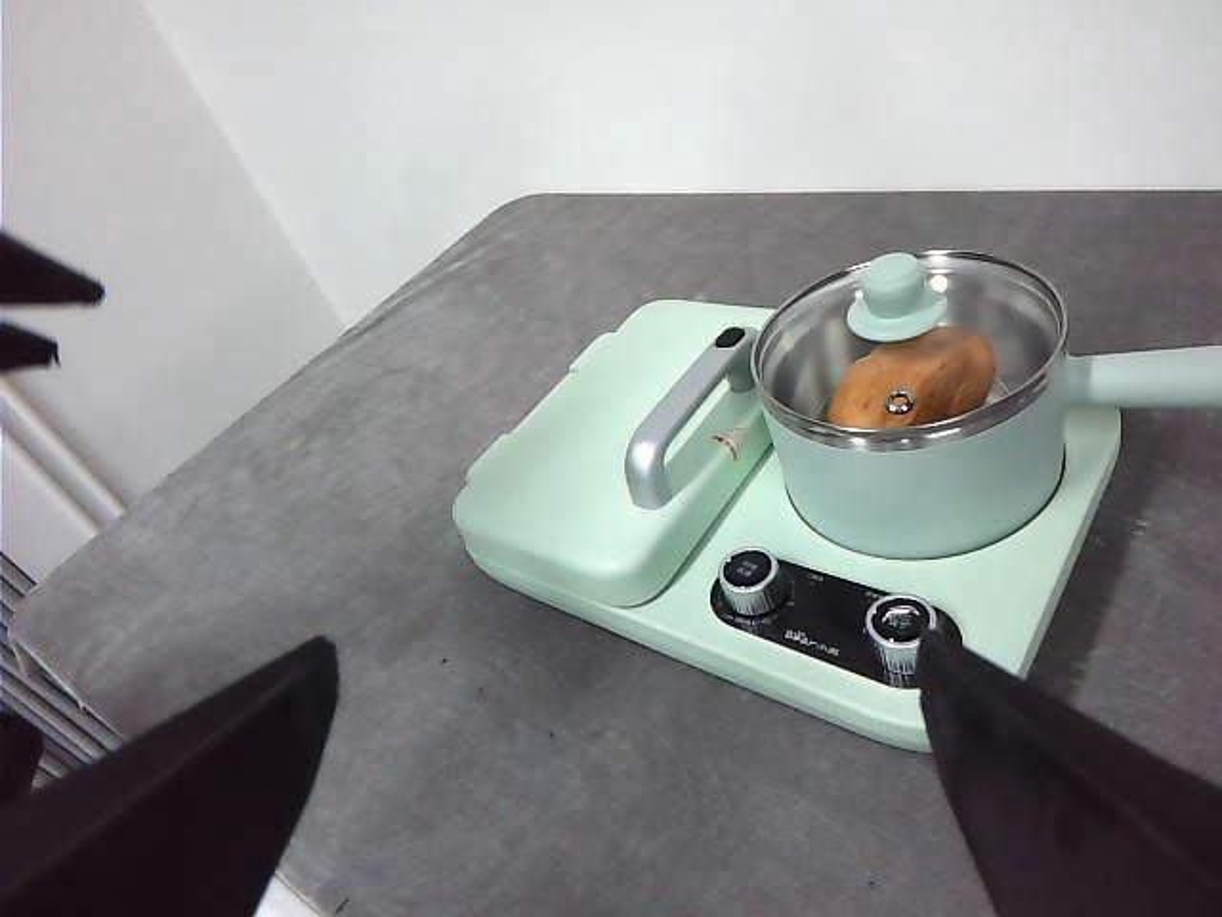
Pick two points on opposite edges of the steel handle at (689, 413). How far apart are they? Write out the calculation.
Physical size ≈ 13.1 cm
Opposite edges: (630, 496), (751, 328)
Apparent size = √((751 − 630)² + (496 − 328)²) = 207 px
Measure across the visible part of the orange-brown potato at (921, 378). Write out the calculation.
Physical size ≈ 8.4 cm
Opposite edges: (830, 406), (993, 357)
Apparent size = √((993 − 830)² + (406 − 357)²) = 170 px
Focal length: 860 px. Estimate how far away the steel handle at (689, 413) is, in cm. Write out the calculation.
Distance from the camera = focal length × physical size / apparent size = 860 × 13.1 / 207 = 54.4 cm
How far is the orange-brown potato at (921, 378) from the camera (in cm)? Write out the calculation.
Distance from the camera = focal length × physical size / apparent size = 860 × 8.4 / 170 = 42.5 cm
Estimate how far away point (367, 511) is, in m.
0.744
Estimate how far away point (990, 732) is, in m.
0.100
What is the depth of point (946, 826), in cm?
40.7
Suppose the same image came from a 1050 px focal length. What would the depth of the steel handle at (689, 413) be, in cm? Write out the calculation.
Distance from the camera = focal length × physical size / apparent size = 1050 × 13.1 / 207 = 66.4 cm
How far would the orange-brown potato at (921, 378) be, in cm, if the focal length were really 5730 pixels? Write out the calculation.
Distance from the camera = focal length × physical size / apparent size = 5730 × 8.4 / 170 = 283.1 cm
